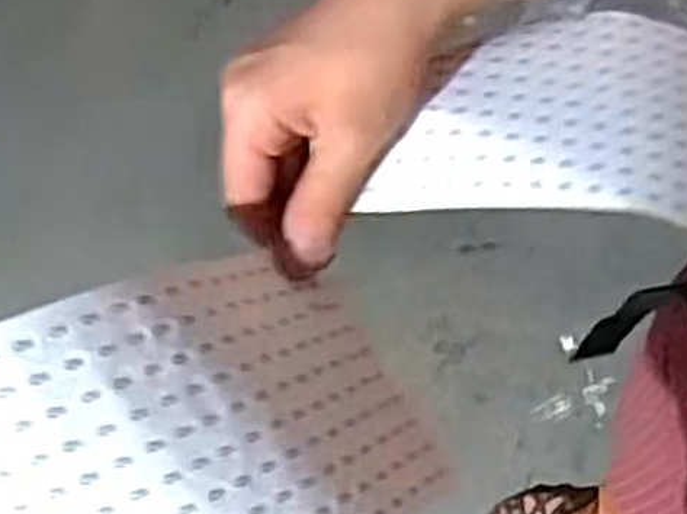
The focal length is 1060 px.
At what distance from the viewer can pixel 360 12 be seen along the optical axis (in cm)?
42.9

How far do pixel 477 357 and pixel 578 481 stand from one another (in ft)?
0.685

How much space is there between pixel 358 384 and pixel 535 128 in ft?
0.421

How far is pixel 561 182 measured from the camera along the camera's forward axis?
16.54 inches

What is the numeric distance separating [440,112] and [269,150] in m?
0.074

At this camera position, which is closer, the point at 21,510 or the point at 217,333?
the point at 21,510

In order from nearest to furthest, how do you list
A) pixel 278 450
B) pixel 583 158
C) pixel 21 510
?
1. pixel 21 510
2. pixel 278 450
3. pixel 583 158

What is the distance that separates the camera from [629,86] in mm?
453

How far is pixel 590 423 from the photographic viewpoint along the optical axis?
1.356 m

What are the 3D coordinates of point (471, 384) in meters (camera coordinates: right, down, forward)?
(0.166, 0.165, 1.360)

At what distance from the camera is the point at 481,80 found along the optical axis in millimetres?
459

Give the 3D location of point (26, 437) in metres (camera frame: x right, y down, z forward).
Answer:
(-0.101, 0.059, 0.346)

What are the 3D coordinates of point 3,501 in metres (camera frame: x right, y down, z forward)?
(-0.107, 0.078, 0.340)

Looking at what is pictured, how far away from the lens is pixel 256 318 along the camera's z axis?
0.413 metres

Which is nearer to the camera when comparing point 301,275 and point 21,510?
point 21,510

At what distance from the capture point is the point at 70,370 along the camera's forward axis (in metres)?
0.356

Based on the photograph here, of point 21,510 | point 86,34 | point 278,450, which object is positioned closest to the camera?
point 21,510

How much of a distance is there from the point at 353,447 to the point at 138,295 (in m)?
0.101

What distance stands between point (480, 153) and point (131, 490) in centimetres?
19.2

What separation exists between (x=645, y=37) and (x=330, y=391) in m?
0.214

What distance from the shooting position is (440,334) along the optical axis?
1440 mm

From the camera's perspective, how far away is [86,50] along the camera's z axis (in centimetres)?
175.4

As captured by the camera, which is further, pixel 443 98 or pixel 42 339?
pixel 443 98
